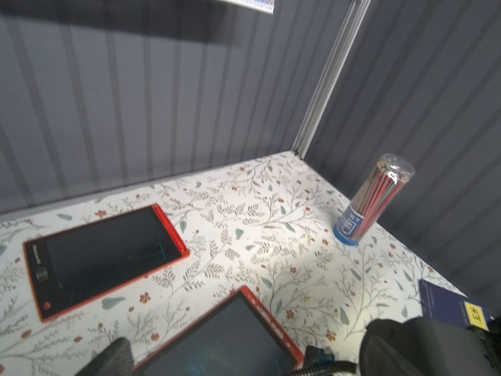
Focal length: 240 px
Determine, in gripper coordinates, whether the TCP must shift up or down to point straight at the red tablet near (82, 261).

Down

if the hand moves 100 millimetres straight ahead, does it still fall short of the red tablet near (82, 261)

Yes

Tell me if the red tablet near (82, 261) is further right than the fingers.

No

